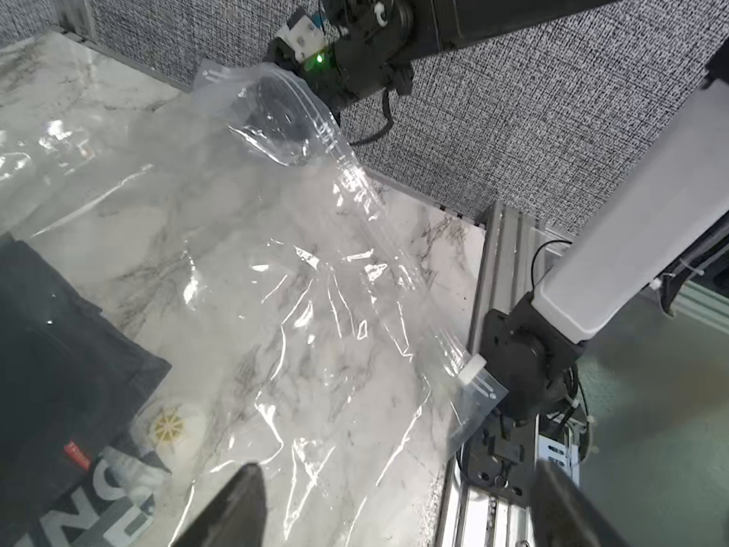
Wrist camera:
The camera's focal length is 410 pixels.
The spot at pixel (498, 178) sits 62 centimetres from the camera.
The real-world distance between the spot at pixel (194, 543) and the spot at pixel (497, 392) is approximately 36 centimetres.
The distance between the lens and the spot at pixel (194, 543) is 7 centimetres.
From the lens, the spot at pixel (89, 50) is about 57 centimetres away.
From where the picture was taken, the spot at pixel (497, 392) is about 39 centimetres away.
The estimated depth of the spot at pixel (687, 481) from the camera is 46 centimetres.
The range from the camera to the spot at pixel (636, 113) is 50 centimetres.
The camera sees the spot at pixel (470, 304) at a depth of 51 centimetres.
